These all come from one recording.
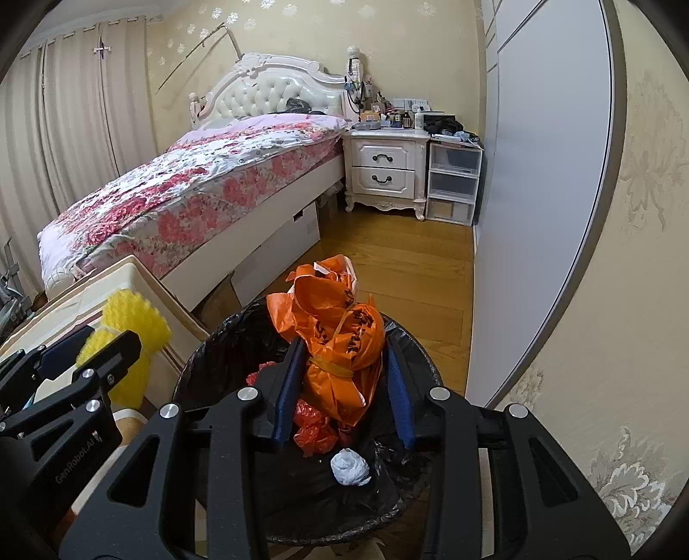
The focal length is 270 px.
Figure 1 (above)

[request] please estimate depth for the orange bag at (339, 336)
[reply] Roughly 106 millimeters.
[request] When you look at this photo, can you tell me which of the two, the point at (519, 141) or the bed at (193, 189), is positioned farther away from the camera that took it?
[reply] The bed at (193, 189) is further away.
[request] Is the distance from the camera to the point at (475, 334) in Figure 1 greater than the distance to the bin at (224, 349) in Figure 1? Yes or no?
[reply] yes
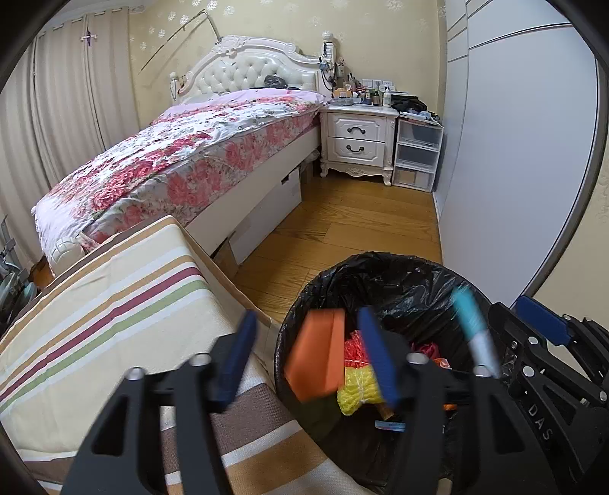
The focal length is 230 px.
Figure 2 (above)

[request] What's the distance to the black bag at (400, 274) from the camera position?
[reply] It's 299 millimeters away.
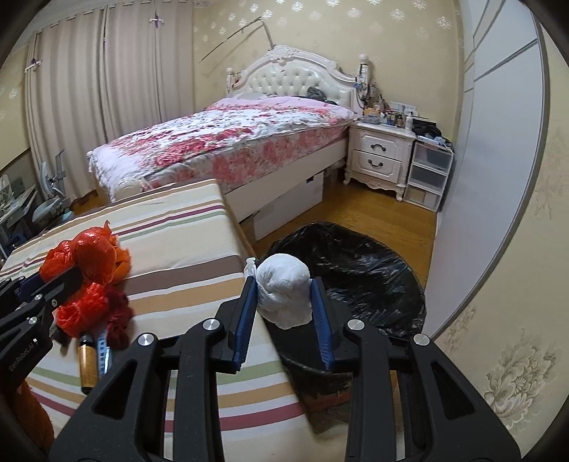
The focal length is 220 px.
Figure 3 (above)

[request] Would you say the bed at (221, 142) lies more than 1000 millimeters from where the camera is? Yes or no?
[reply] no
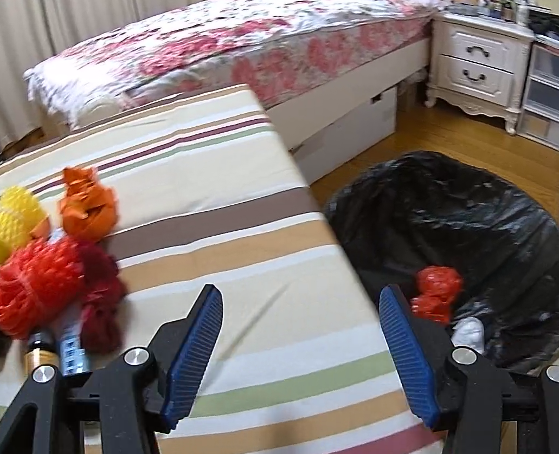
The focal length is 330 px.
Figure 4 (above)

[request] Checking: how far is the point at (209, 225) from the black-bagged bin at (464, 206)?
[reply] roughly 301 millimeters
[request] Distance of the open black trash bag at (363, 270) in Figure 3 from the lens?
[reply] The open black trash bag at (363, 270) in Figure 3 sits about 371 millimeters away.
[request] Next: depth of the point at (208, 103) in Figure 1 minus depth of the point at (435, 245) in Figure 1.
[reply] Just about 563 millimeters.
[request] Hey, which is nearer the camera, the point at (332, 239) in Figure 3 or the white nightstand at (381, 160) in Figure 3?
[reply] the point at (332, 239) in Figure 3
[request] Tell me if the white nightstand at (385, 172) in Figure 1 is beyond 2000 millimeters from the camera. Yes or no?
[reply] no
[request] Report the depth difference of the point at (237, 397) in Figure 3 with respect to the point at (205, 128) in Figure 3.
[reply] That's about -855 millimeters.
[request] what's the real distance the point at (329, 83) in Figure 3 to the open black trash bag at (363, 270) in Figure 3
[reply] My estimate is 2070 millimeters.
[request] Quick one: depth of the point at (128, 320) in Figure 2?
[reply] The camera is 155 millimeters from the point at (128, 320) in Figure 2.
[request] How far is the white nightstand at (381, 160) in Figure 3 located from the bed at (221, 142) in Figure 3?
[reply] It comes to 1268 millimeters.
